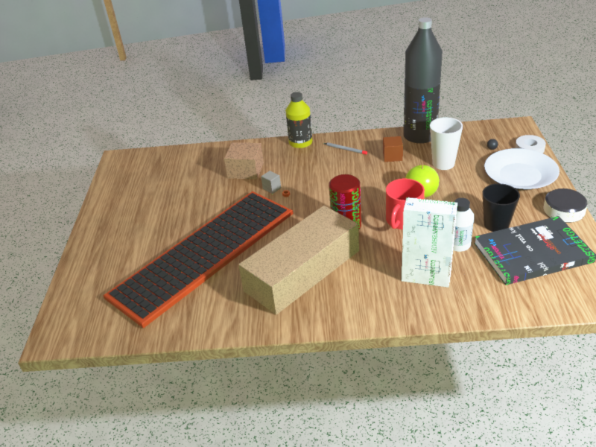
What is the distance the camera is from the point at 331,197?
134.3 centimetres

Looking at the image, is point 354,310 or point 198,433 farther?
point 198,433

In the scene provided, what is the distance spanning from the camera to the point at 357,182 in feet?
4.363

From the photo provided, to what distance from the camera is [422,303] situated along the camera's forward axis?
121.6 cm

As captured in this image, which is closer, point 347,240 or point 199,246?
point 347,240

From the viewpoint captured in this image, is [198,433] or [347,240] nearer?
[347,240]

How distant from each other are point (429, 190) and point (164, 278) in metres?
0.613

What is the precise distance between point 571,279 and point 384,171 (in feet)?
1.687

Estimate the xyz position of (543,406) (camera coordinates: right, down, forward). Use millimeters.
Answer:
(685, 510, 1776)

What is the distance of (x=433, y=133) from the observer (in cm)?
149.7

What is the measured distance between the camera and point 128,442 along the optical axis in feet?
5.890

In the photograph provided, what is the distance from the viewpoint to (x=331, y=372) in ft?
6.322

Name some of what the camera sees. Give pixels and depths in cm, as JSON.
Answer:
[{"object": "can", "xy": [565, 205], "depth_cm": 135.3}, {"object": "pen", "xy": [346, 148], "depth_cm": 164.7}, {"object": "cube", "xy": [392, 149], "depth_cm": 157.2}]

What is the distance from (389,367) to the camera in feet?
6.306

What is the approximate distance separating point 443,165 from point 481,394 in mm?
713

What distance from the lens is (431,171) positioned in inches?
56.47

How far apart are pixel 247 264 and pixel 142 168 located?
1.895 ft

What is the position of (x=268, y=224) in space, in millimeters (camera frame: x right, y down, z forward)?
(-66, 2, 1419)
